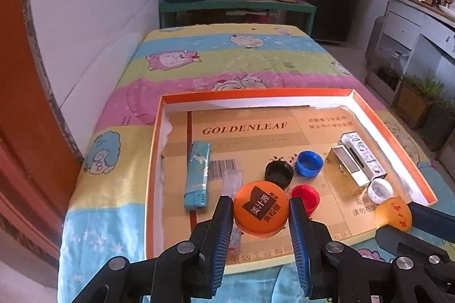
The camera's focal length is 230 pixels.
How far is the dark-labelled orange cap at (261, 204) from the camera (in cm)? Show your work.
Real span: about 3.0 cm
Edge pixels: (261, 181), (261, 238)
Span in pixels = 238 - 181 = 57 px
Depth = focal length * real span / span in pixels = 230 * 3.0 / 57 = 12.1 cm
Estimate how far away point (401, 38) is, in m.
1.216
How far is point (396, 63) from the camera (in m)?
1.411
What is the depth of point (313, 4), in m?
1.898
